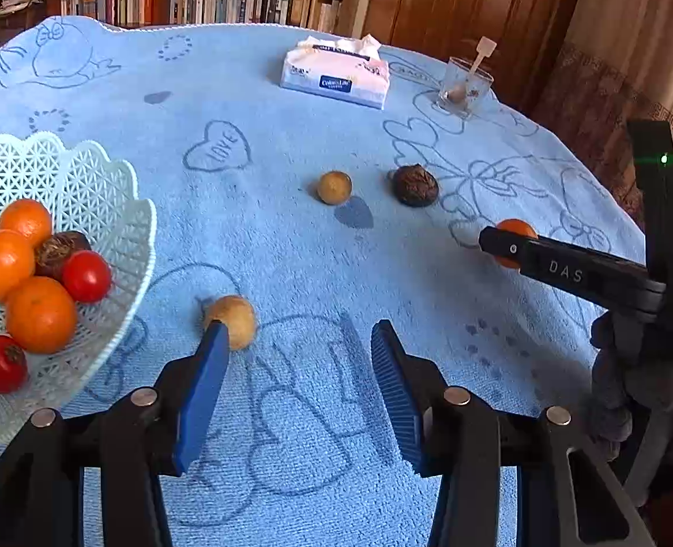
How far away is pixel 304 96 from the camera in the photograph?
14.65 inches

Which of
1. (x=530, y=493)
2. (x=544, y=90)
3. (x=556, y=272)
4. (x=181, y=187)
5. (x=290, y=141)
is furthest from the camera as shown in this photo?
(x=544, y=90)

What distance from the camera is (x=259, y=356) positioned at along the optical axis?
6.80 inches

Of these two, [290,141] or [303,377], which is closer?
[303,377]

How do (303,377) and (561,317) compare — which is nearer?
(303,377)

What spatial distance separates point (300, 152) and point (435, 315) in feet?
0.596

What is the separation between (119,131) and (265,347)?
24.4 cm

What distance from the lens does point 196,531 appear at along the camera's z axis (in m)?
0.109

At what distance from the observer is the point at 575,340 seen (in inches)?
9.10

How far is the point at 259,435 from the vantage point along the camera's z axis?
14.5 cm

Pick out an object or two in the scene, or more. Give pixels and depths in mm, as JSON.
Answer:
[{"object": "lacy white basket", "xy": [82, 186], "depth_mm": 179}]

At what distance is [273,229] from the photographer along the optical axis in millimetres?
233

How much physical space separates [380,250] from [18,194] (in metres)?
0.261

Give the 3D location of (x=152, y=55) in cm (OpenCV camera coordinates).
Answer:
(-25.1, -30.2, 37.7)

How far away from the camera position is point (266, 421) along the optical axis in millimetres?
150

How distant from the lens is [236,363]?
166 millimetres

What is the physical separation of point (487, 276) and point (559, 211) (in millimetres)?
190

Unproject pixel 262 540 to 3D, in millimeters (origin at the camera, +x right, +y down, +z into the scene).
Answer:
(-26, 112, 114)
